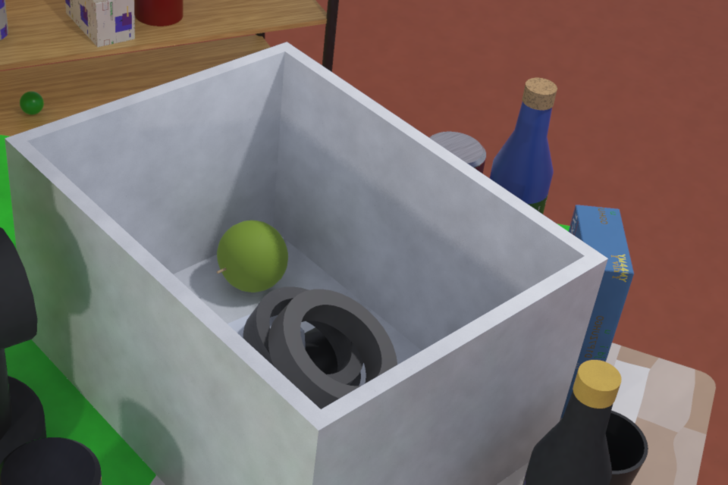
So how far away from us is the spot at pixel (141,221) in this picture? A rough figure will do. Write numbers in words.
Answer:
one hundred twelve centimetres
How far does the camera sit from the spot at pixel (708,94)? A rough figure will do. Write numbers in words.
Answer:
three hundred nine centimetres
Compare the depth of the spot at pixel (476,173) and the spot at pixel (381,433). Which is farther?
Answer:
the spot at pixel (476,173)
